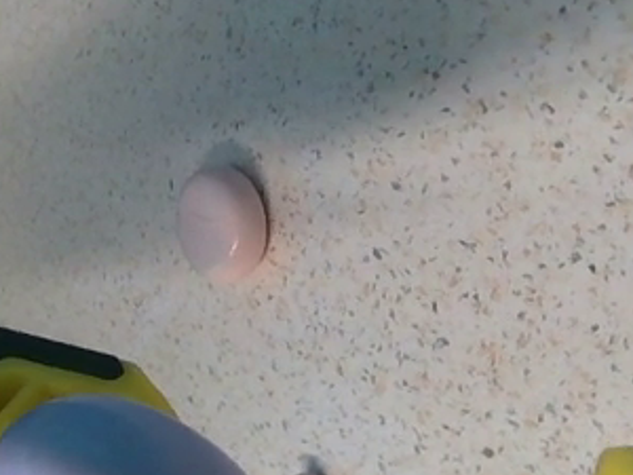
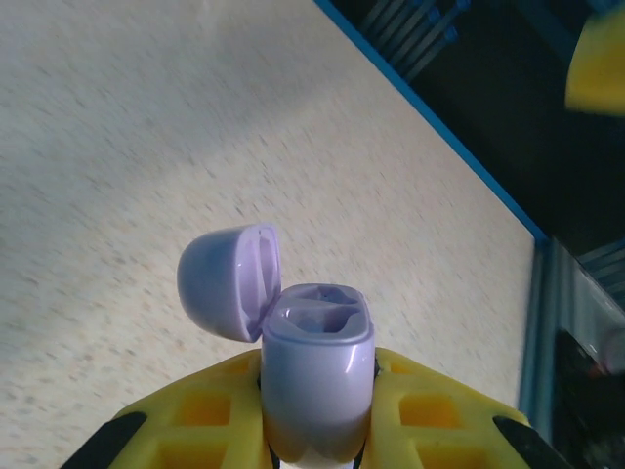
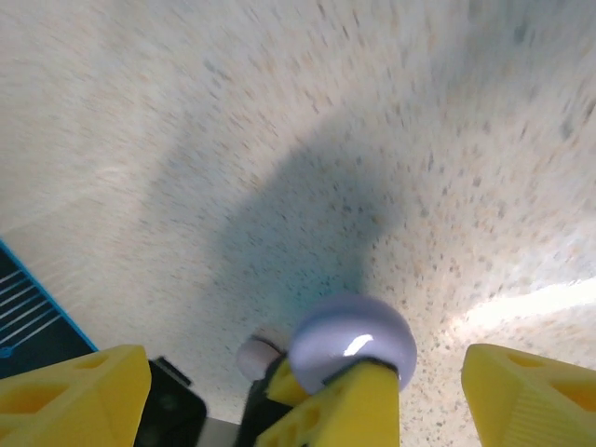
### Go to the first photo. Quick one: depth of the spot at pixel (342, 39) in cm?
approximately 29.4 centimeters

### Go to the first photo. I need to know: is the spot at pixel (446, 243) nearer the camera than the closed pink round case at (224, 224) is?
yes

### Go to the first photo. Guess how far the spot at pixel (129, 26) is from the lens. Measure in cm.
approximately 40.4 centimeters

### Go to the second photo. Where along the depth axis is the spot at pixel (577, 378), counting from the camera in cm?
approximately 43.3 centimeters

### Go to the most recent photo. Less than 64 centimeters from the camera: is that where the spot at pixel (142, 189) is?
yes

